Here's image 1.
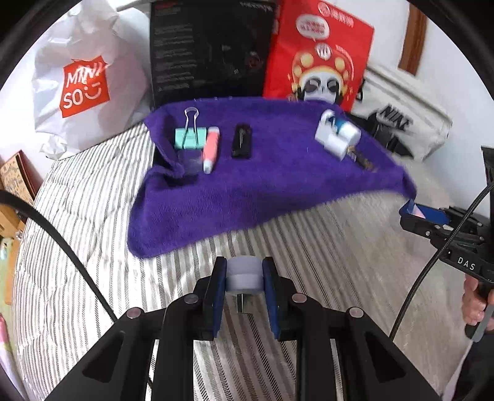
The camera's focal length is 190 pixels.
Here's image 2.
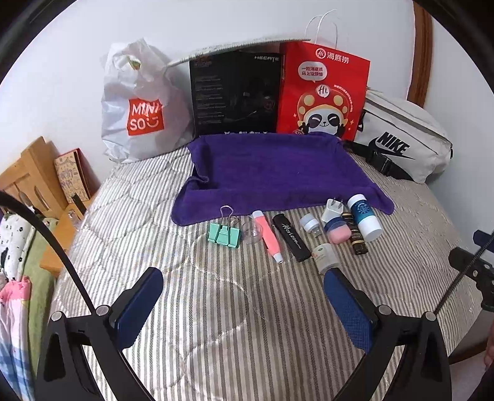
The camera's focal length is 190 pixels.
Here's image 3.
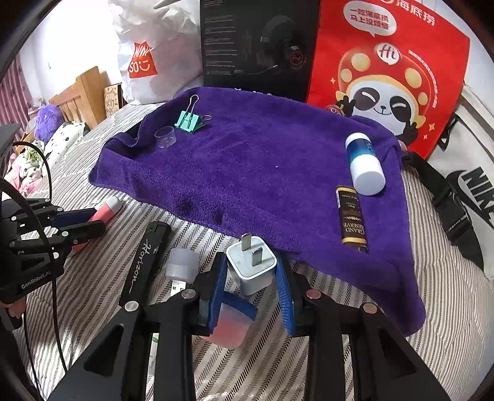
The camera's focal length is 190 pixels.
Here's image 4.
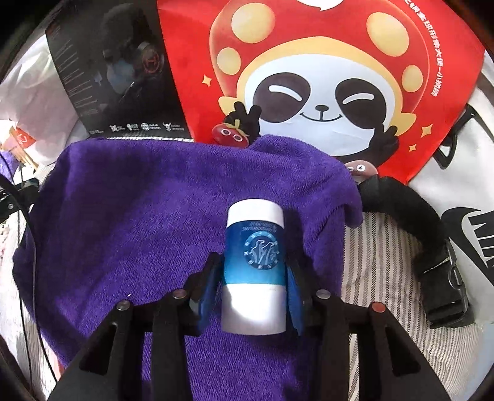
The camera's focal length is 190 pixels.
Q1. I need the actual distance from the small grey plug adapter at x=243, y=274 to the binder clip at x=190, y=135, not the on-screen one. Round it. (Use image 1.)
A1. My estimate is 19 centimetres.

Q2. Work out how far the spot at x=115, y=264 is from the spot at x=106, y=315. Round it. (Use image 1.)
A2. They're about 5 centimetres apart.

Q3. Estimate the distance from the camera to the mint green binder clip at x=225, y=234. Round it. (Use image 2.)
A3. That's 25 centimetres.

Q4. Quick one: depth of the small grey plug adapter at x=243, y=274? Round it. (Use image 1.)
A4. Estimated at 10 centimetres.

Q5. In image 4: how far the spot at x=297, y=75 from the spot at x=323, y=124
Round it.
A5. Best guess: 4 centimetres.

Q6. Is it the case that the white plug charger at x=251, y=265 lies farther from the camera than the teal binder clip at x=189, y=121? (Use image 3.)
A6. no

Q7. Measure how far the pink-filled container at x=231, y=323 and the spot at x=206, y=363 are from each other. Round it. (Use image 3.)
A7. It comes to 4 centimetres.

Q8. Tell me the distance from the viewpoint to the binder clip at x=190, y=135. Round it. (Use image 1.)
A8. Maybe 22 centimetres.

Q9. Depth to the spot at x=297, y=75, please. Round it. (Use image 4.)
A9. The spot at x=297, y=75 sits about 9 centimetres away.

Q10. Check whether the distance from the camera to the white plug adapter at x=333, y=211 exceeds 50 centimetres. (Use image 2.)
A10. no

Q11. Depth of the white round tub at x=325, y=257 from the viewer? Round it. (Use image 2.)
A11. About 21 centimetres.

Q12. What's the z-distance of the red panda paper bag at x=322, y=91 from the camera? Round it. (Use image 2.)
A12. That's 39 centimetres.

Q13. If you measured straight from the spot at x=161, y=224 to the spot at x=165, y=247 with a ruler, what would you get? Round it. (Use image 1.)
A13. roughly 2 centimetres

